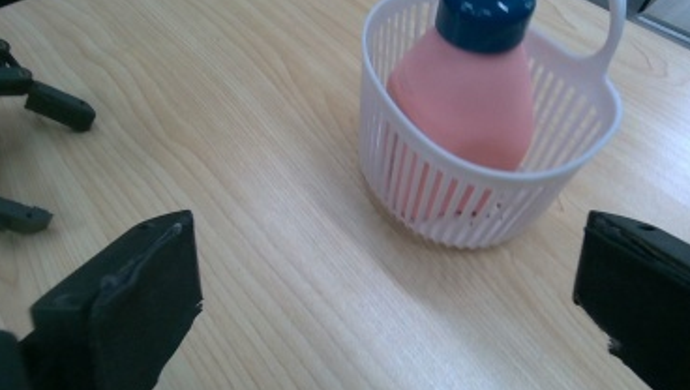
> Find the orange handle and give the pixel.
The camera can't see the orange handle from here.
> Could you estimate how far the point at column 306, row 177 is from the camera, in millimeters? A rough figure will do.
275 mm or so.
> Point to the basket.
column 477, row 203
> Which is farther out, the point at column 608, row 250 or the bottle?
The bottle, by depth.
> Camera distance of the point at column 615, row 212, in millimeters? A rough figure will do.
About 255 mm.
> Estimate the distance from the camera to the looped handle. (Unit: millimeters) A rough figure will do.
The depth is 168 mm.
